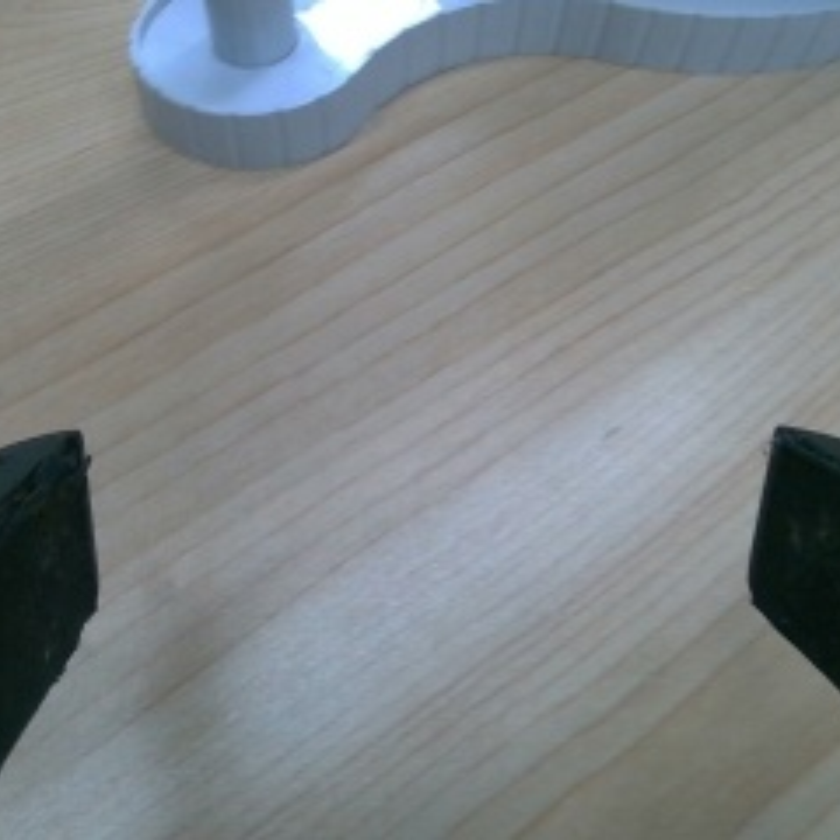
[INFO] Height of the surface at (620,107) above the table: 0.0 cm
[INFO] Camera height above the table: 12.4 cm
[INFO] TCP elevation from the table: 2.1 cm
